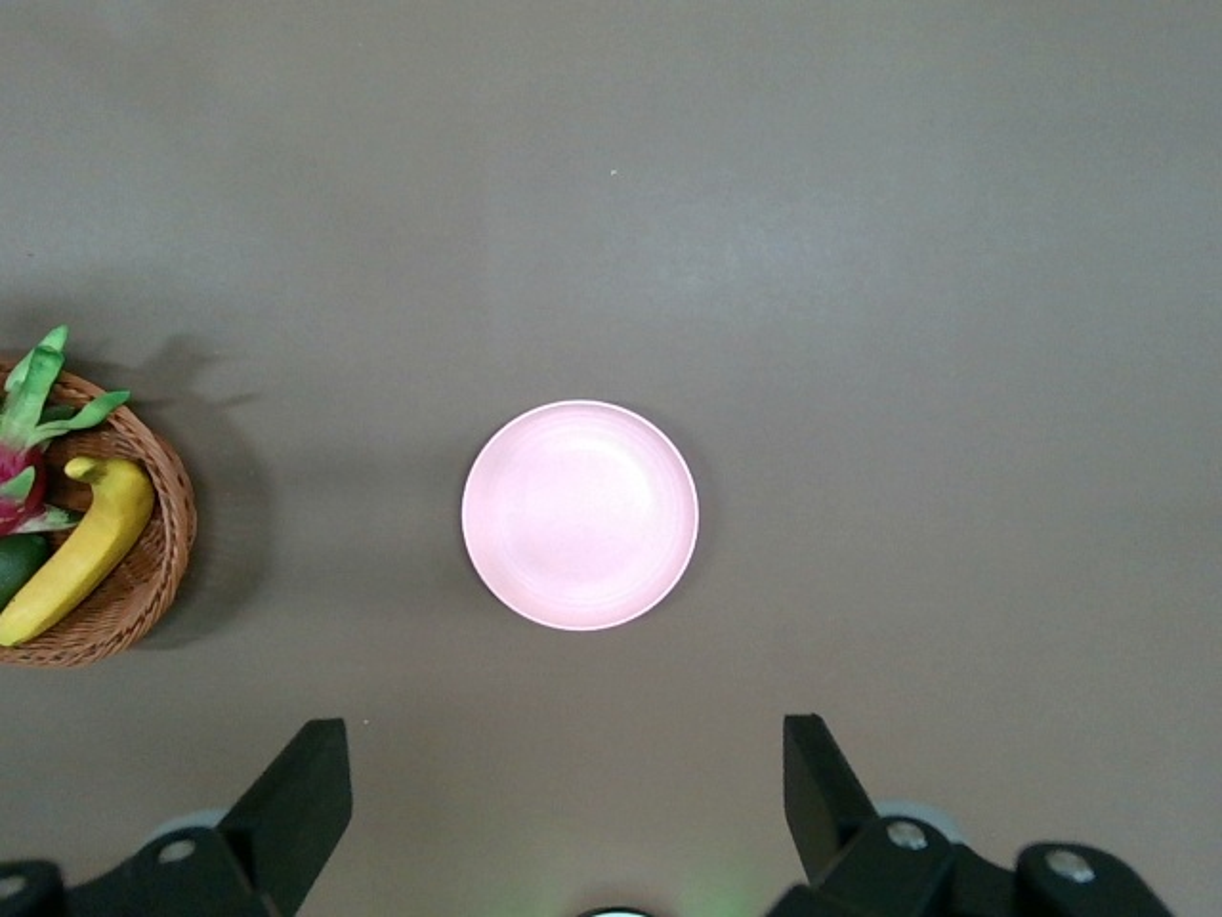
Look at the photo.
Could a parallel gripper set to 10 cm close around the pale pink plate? No.
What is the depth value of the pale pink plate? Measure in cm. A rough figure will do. 63 cm.
